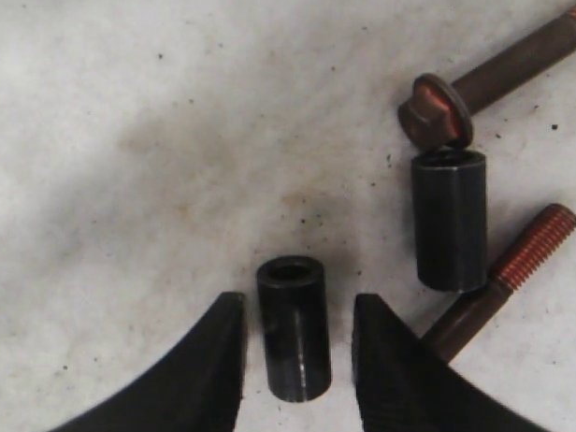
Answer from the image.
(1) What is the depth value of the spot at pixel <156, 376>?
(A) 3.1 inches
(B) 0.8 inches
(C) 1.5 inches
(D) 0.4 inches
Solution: (A) 3.1 inches
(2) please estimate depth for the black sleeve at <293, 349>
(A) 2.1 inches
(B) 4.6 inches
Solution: (B) 4.6 inches
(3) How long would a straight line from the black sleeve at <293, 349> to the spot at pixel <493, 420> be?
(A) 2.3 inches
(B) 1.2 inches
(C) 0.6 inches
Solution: (A) 2.3 inches
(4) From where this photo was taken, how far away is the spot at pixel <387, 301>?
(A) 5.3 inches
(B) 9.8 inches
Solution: (A) 5.3 inches
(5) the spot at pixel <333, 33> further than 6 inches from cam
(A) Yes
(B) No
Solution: (B) No
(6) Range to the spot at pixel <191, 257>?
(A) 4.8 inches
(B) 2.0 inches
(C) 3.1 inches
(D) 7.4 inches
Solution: (A) 4.8 inches
